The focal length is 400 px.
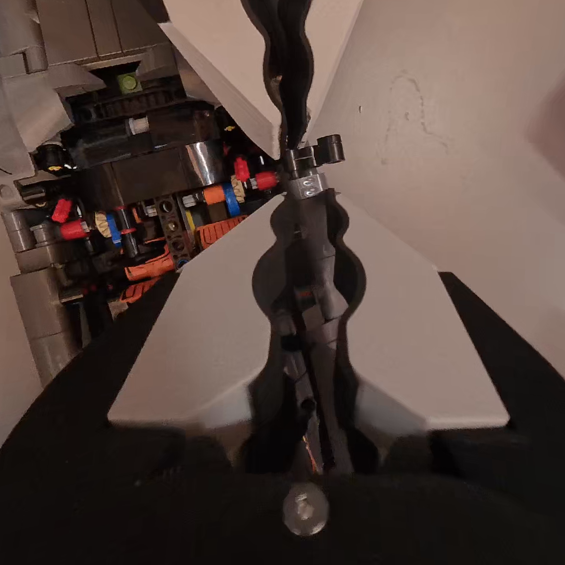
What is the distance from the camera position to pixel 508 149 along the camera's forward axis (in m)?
0.193

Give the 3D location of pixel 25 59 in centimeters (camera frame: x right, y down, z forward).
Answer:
(-8.6, -7.6, 13.2)

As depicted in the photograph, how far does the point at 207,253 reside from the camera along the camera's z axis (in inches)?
4.01

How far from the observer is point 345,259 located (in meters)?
0.104

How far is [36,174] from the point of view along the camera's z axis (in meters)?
0.146

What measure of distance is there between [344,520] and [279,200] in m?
0.088

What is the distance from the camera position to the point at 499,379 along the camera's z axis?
2.77 inches

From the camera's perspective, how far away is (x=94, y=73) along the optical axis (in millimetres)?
139

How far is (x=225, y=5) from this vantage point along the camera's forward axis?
0.092 meters

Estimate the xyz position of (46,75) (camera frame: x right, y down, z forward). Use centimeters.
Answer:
(-7.9, -7.1, 13.2)

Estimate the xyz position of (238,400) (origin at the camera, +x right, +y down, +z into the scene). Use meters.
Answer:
(-0.007, 0.019, 0.071)

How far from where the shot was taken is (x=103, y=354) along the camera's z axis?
0.079 metres

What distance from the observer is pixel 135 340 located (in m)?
0.081
